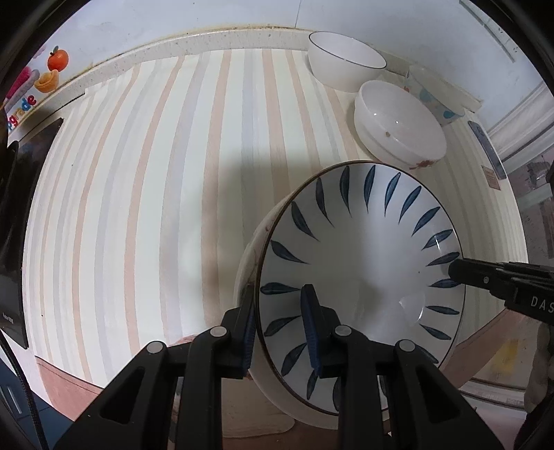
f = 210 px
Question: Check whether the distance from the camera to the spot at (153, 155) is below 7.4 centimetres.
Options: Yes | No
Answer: No

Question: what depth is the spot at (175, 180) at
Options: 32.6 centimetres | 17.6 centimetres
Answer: 17.6 centimetres

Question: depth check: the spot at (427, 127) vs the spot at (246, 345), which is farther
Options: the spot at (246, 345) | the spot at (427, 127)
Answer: the spot at (427, 127)

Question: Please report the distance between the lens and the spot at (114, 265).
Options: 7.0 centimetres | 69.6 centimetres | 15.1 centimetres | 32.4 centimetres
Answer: 15.1 centimetres

